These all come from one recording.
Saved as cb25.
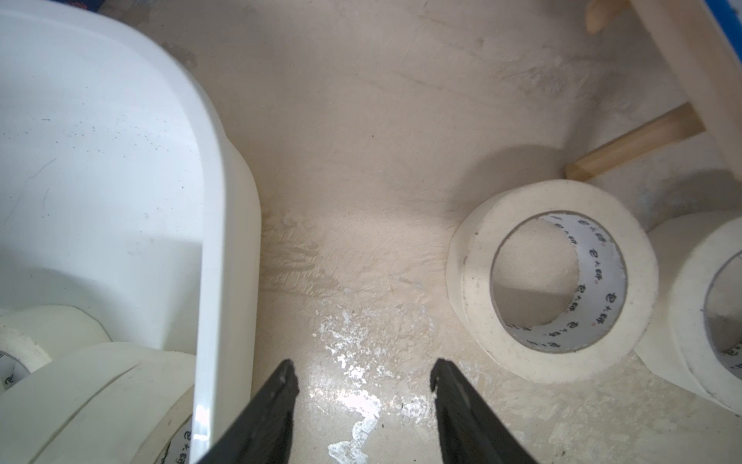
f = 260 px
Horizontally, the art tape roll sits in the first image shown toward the right.
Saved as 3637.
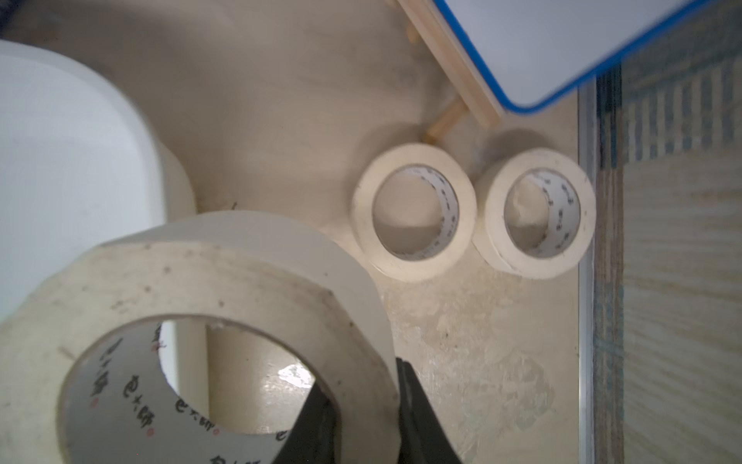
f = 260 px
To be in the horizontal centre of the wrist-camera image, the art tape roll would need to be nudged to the left.
